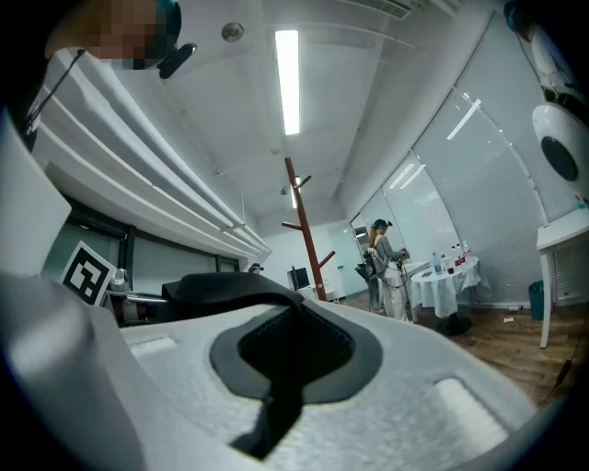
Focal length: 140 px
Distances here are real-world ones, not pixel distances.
(1) I'd like to know the distance between pixel (205, 271) and pixel (293, 122).
Solution: Around 2.75 m
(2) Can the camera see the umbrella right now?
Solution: No
(3) Find the coat rack. Give the pixel, then the depth in m.
Solution: (305, 230), 0.60 m
